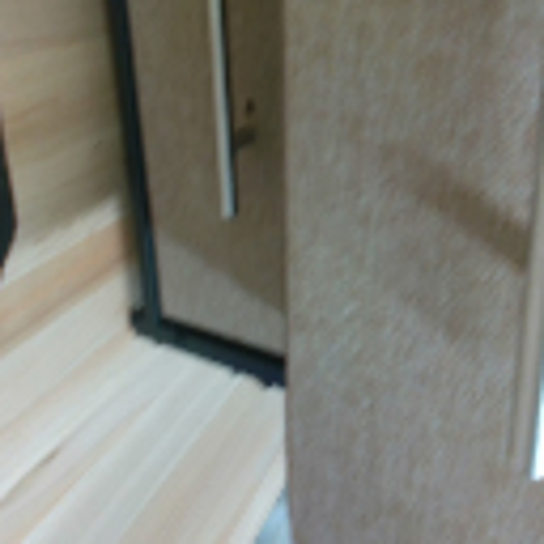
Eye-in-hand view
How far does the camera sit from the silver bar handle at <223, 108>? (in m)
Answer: 0.346 m.
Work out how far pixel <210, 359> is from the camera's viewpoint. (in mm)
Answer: 413 mm.
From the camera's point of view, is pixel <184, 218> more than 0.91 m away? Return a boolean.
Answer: False
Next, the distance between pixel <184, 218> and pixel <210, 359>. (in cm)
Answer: 8.5 cm.
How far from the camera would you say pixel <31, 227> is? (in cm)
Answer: 37.9 cm.
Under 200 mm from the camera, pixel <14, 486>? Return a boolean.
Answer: False
